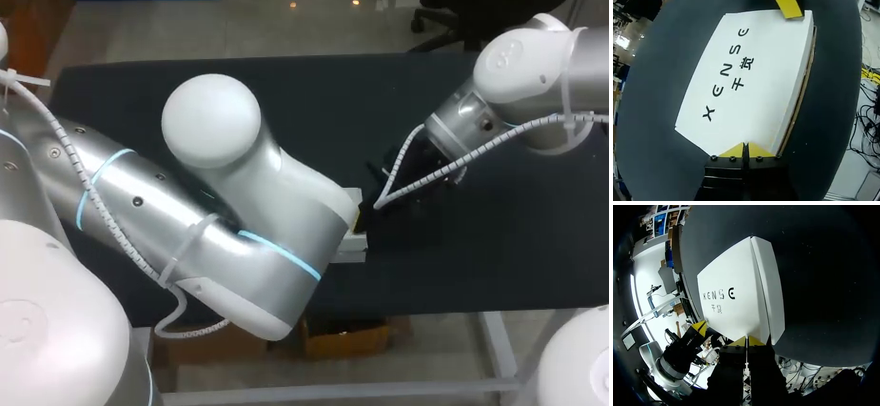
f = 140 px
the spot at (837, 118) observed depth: 5.8 inches
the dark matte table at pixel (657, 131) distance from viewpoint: 10.2 inches
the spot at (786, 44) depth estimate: 5.0 inches
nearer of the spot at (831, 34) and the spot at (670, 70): the spot at (831, 34)
